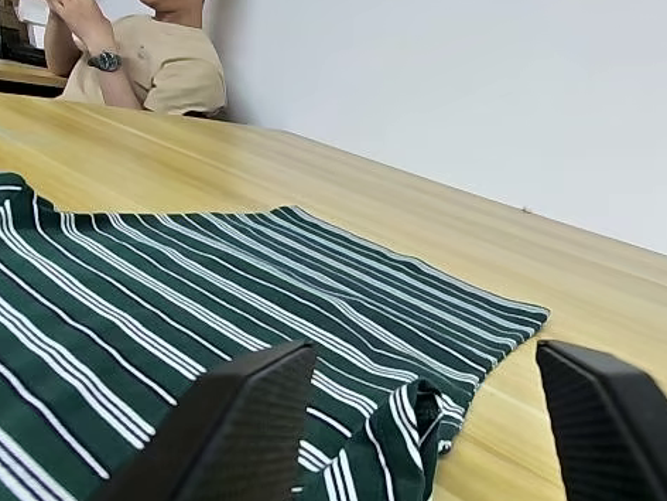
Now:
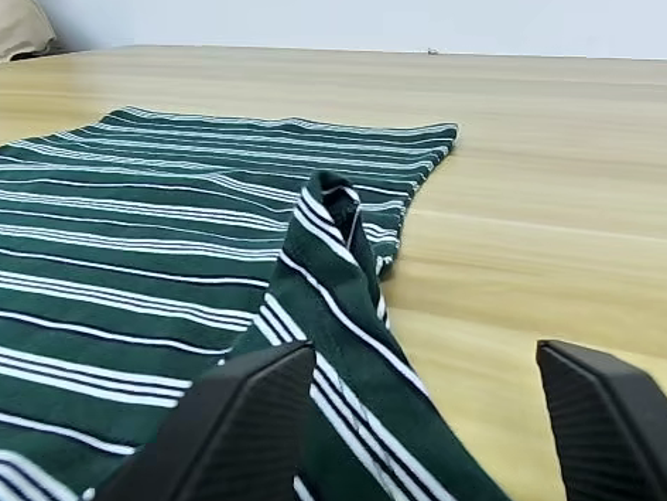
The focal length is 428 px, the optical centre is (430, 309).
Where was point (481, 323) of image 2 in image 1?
out of view
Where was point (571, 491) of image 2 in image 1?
on the gripper
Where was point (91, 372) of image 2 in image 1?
hidden
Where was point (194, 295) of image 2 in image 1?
hidden
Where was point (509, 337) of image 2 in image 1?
out of view
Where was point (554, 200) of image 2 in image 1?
hidden
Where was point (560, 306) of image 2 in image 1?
out of view
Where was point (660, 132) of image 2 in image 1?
out of view
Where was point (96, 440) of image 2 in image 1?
out of view
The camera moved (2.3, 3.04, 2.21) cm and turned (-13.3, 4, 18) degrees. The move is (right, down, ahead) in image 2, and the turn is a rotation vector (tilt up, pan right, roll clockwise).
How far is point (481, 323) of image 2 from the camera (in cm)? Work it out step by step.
Match in image 1: out of view, so can't triangulate
Depth ~ 15.7 cm
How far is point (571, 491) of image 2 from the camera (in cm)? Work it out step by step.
Match in image 1: it moves with the camera, so can't triangulate
Depth ~ 8.3 cm
